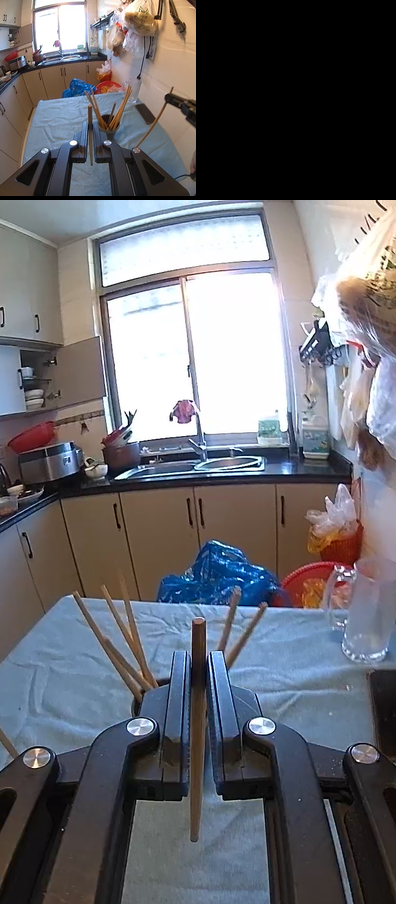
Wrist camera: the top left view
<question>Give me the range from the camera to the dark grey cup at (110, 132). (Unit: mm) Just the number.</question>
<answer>305</answer>
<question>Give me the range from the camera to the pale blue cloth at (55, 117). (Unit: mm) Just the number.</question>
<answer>453</answer>
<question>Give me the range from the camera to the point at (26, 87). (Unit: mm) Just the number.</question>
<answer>1257</answer>
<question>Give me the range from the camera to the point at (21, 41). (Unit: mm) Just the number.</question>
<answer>1127</answer>
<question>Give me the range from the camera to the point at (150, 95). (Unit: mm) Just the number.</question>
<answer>665</answer>
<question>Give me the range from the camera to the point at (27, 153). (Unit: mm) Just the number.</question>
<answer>256</answer>
